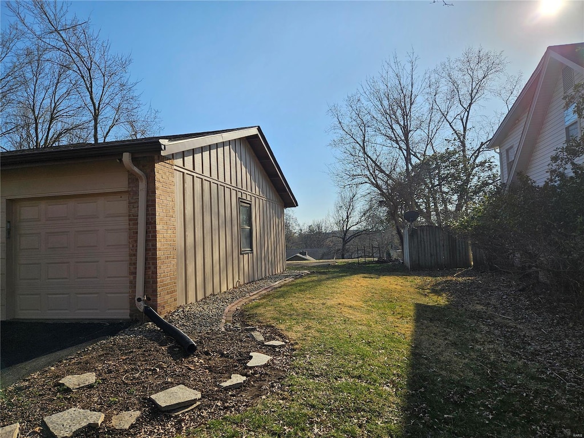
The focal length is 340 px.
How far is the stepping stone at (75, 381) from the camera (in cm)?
333.2
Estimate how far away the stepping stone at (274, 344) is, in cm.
455.1
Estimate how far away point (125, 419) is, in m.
2.723
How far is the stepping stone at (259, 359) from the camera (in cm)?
399.9
